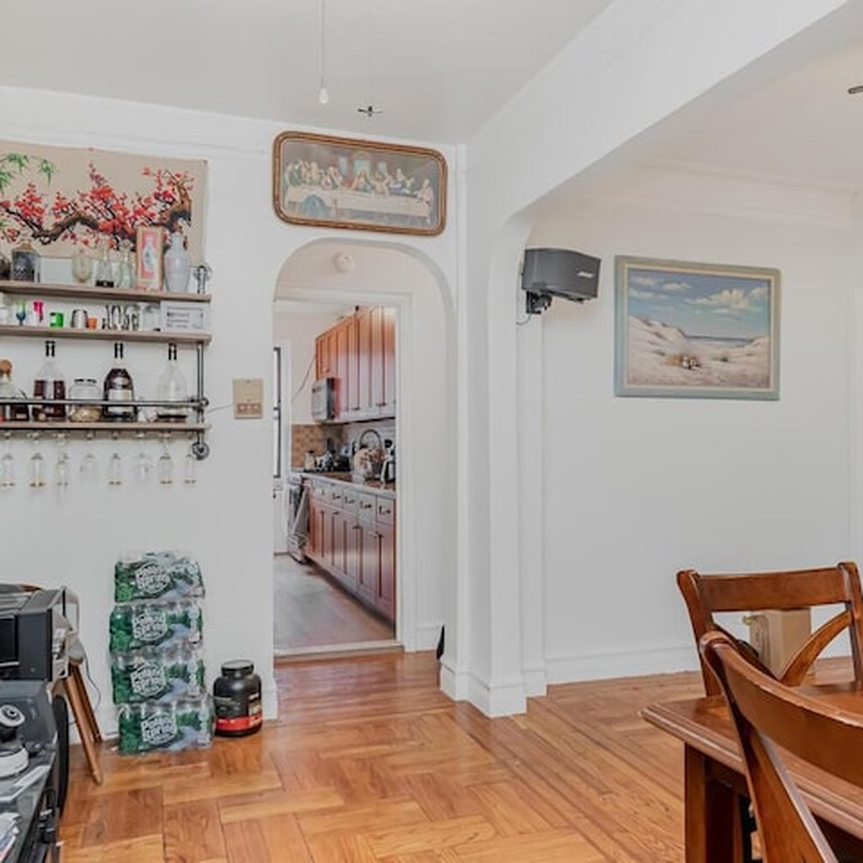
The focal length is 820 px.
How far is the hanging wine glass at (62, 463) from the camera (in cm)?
327.7
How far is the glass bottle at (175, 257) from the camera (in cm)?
335.5
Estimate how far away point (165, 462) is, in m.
3.406
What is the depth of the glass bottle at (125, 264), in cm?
329.7
